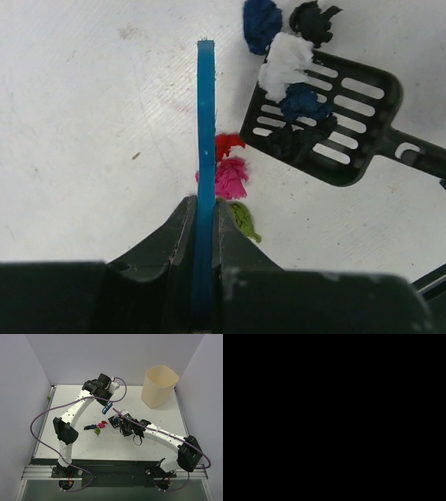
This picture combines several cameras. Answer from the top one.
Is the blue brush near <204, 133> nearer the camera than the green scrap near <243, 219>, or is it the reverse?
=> It's the blue brush.
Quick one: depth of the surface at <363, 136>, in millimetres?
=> I'd estimate 271 millimeters.
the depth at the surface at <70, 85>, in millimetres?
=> Somewhere near 339 millimeters.
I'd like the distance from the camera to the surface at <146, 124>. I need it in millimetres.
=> The camera is 349 millimeters from the surface at <146, 124>.
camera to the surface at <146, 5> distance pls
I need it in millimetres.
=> 310 millimeters from the camera.
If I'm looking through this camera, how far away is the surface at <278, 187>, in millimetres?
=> Approximately 367 millimeters.
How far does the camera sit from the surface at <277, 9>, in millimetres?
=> It's about 291 millimeters away.
